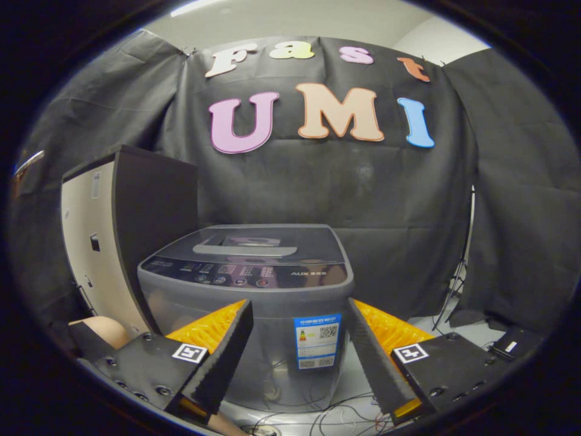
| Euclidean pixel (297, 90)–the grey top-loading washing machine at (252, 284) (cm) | 80.6 |
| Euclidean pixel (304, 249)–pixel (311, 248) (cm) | 1.5 |
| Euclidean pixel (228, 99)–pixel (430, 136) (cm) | 91.3 |
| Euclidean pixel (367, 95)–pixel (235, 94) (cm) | 56.1 |
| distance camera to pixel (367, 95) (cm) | 63.5 |
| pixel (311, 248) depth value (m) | 0.372 |
